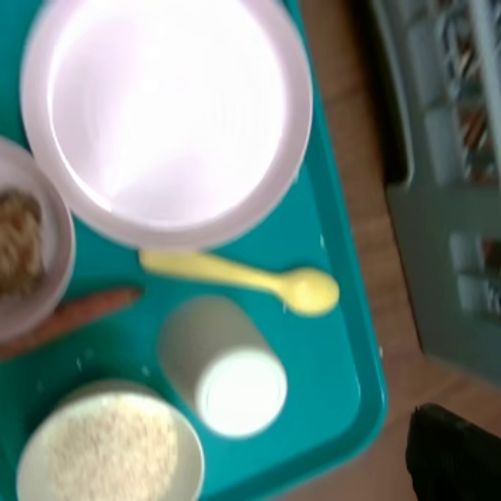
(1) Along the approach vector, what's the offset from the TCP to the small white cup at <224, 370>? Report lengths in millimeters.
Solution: Still 137 mm.
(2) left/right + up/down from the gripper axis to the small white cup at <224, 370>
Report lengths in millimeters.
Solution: The sideways and vertical offset from the gripper's axis to the small white cup at <224, 370> is 18 mm to the right and 101 mm down.
